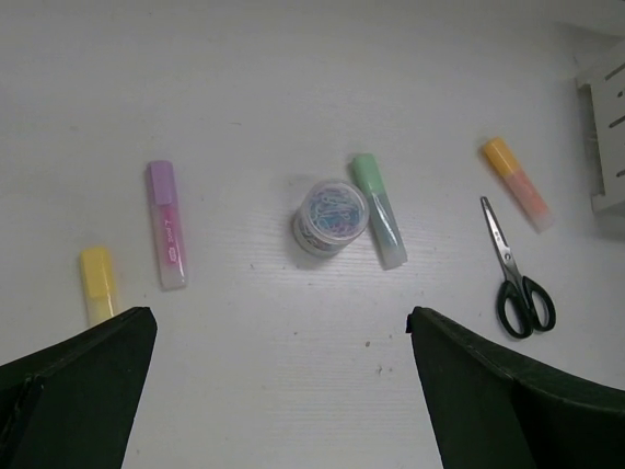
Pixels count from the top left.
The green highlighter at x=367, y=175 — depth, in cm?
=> It's roughly 43.0 centimeters from the lens.
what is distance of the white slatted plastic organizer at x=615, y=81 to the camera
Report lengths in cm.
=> Maybe 49.1 centimeters.
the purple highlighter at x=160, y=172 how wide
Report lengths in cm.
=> Somewhere near 2.3 centimeters.
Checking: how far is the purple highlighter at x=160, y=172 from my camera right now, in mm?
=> Somewhere near 387 millimeters.
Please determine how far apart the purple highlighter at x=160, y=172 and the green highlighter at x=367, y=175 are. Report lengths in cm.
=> 19.9 centimeters
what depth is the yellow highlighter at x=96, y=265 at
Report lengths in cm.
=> Close to 35.7 centimeters.
